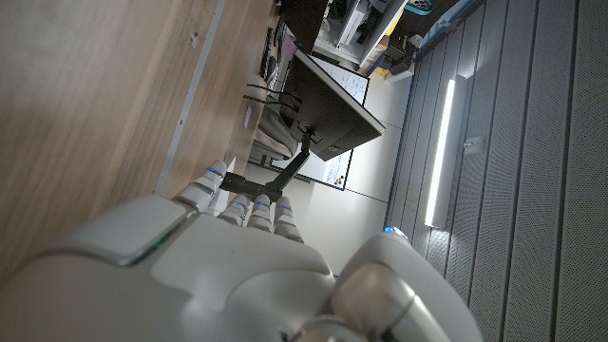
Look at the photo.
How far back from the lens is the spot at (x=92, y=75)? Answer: 0.13 meters.
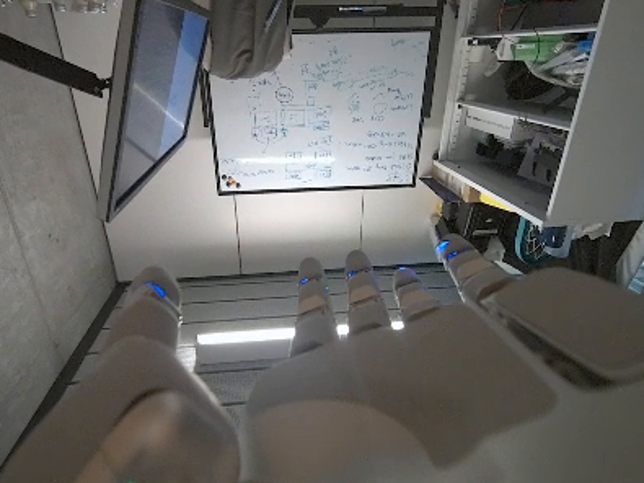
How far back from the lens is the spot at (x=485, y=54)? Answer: 1.99 meters.
